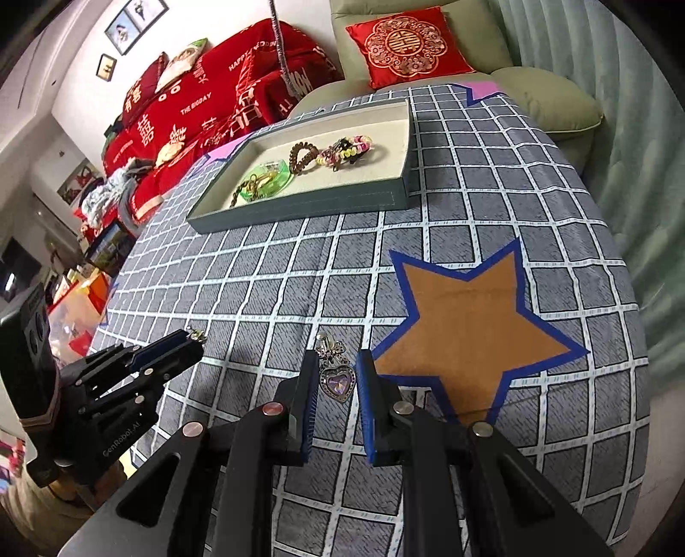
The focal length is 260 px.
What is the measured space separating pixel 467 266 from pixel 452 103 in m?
0.329

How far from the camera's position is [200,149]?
40.48 inches

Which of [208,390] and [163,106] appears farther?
[163,106]

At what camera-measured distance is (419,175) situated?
0.239 meters

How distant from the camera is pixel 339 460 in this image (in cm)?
13.7

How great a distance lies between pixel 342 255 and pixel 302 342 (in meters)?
0.079

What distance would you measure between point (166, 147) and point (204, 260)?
184.2 centimetres

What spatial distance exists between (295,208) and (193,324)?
0.527 feet

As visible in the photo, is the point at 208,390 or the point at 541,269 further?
the point at 208,390

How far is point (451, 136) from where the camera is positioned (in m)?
0.263

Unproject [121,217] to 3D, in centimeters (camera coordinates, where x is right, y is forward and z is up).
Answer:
(-158.9, 142.0, 56.9)

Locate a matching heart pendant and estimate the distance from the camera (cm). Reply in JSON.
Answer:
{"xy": [338, 378], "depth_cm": 16.7}

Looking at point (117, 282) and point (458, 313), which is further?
point (117, 282)

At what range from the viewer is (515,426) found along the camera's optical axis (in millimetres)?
110

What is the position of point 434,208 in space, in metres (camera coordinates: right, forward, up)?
(0.086, 0.210, 0.074)

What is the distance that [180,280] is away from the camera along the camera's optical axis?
298 millimetres

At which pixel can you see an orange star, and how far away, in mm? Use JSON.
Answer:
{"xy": [471, 330], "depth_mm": 150}

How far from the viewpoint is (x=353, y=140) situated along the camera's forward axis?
0.956 ft

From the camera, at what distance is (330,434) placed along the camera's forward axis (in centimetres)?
14.8
